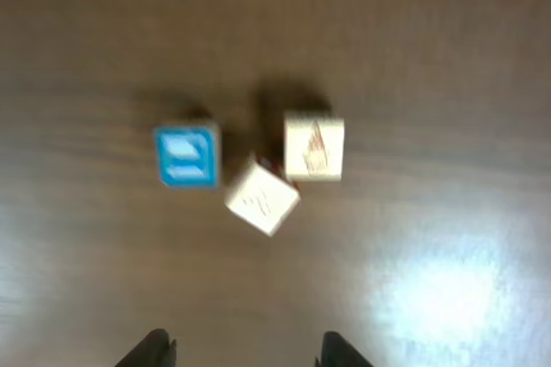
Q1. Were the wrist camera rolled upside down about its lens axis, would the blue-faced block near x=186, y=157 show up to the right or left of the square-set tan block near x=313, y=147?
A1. right

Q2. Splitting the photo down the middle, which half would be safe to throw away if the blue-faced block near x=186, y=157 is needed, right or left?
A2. right

